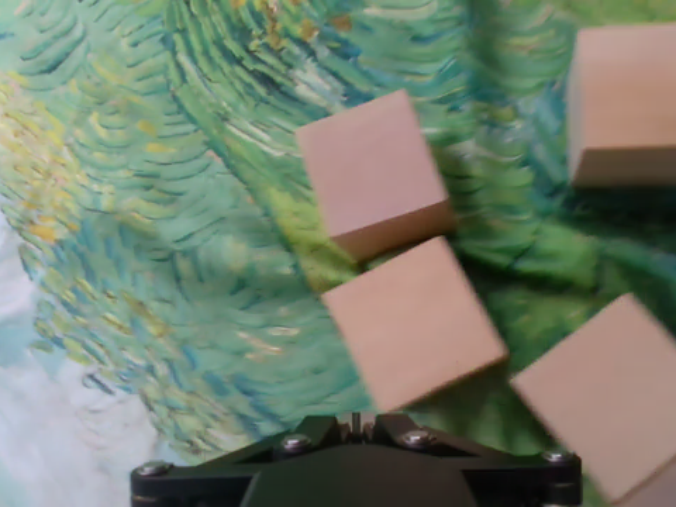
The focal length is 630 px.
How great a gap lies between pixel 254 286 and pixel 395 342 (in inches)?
4.32

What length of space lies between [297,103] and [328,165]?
92 millimetres

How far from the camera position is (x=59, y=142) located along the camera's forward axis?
1.345 ft

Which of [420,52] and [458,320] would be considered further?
[420,52]

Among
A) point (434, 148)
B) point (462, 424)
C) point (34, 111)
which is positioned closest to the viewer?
point (462, 424)

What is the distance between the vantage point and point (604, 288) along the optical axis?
31.2 centimetres

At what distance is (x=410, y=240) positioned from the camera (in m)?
0.335

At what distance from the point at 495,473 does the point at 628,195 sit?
0.787ft

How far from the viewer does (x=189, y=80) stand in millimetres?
396

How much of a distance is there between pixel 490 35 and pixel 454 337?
0.597 ft

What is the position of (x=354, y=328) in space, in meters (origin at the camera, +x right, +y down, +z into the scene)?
(0.007, 0.034, 0.283)

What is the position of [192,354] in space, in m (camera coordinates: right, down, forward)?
(-0.081, 0.056, 0.360)

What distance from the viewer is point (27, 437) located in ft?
1.232

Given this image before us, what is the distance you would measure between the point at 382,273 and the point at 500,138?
114mm

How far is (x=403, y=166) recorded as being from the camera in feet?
0.954

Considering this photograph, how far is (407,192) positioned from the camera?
0.288 metres

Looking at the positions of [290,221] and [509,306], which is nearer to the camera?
[509,306]

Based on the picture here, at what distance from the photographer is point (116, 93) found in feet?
1.333

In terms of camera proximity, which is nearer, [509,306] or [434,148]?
[509,306]

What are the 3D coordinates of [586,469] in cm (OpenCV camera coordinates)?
(9.8, 8.5, 24.8)

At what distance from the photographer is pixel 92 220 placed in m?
0.392

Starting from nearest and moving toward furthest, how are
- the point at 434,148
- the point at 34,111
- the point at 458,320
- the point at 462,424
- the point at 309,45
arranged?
the point at 458,320, the point at 462,424, the point at 434,148, the point at 309,45, the point at 34,111

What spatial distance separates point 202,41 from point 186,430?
0.233 m
